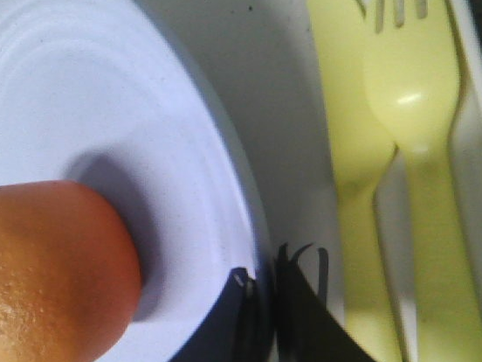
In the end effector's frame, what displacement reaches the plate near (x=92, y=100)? left 6.9 cm, up 4.1 cm and forward 7.3 cm
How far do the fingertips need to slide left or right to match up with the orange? left 6.3 cm
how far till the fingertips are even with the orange 1.6 cm
